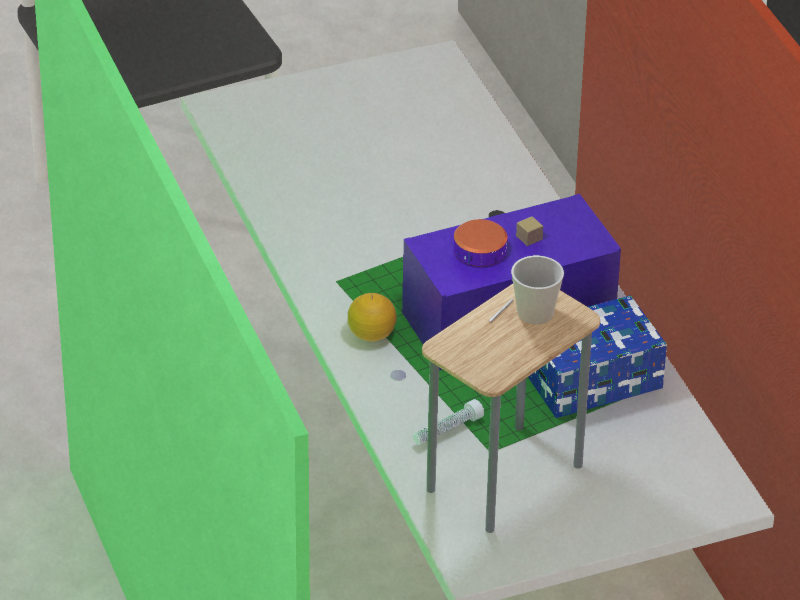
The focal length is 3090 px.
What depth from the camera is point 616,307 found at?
16.148ft

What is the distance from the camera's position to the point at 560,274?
179.48 inches

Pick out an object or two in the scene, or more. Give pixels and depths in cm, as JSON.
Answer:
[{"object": "bolt", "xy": [453, 420], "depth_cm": 481.9}, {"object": "cube", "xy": [529, 231], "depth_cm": 492.2}]

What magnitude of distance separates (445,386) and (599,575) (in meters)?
0.99

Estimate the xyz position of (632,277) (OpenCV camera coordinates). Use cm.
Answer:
(43.7, -4.2, 581.4)

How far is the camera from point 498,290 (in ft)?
16.01

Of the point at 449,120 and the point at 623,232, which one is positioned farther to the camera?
the point at 623,232

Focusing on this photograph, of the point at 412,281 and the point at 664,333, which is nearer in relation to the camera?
the point at 412,281

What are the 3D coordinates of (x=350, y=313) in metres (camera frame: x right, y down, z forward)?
(-0.079, 0.022, 4.965)

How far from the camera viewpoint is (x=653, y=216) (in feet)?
18.51

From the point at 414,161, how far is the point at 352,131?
0.451 feet

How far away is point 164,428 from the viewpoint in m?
5.04

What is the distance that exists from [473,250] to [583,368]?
34.0 cm

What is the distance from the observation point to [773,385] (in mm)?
5287

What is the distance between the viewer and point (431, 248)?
16.184 ft

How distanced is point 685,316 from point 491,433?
1.15 m

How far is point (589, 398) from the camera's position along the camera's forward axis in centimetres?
486.1

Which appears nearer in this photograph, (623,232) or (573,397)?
(573,397)
